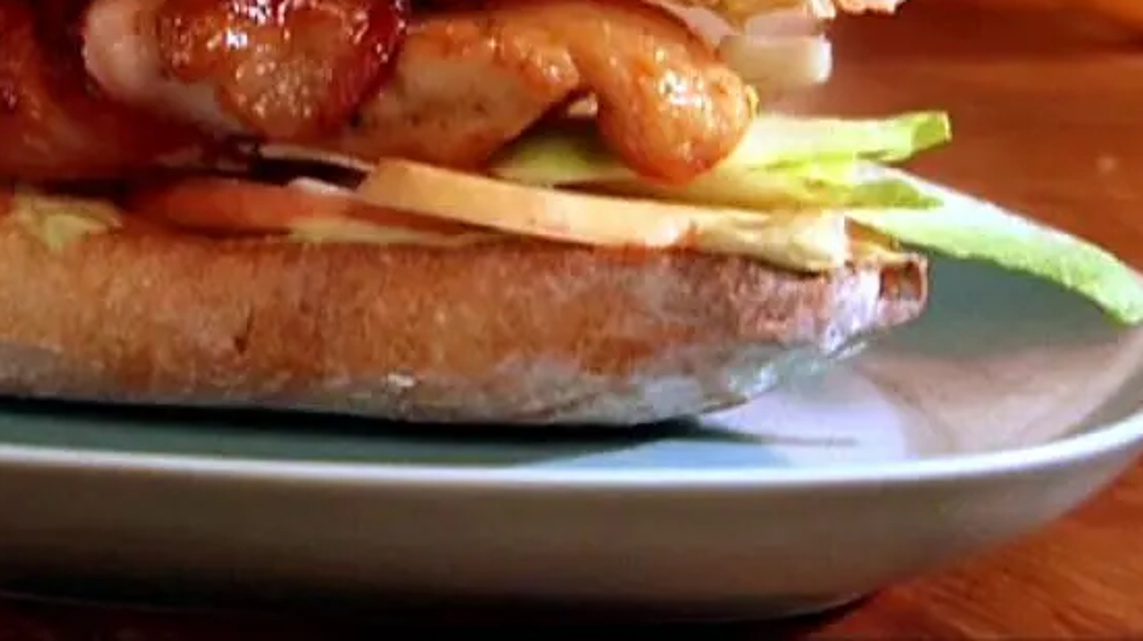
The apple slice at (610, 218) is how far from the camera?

47.8 cm

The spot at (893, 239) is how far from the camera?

51.0 cm

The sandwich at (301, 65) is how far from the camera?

47.8 cm

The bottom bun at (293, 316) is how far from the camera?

47.9 cm

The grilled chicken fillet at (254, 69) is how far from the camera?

47.8 cm

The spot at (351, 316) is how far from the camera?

47.8 cm

